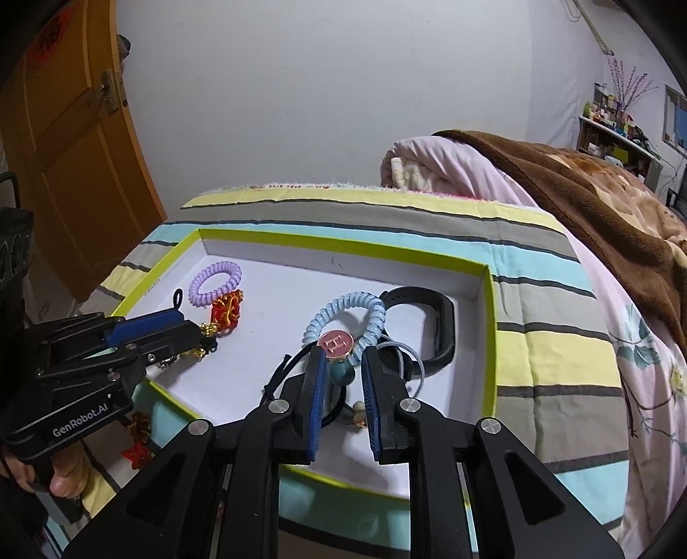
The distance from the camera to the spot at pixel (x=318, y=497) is 10cm.
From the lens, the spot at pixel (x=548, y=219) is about 25cm away.
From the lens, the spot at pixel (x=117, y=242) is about 86cm away.
